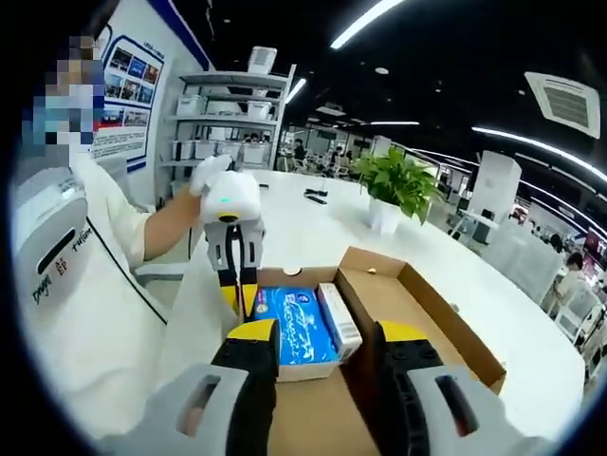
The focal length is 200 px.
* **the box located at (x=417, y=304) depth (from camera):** 31.5 cm.
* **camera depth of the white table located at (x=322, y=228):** 70.2 cm.
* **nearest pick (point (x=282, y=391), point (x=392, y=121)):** Point (x=282, y=391).
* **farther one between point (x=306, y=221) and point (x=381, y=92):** Point (x=381, y=92).
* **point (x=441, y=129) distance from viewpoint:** 380.0 cm.
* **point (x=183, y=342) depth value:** 20.7 cm.
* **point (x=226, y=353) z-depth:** 6.3 cm.
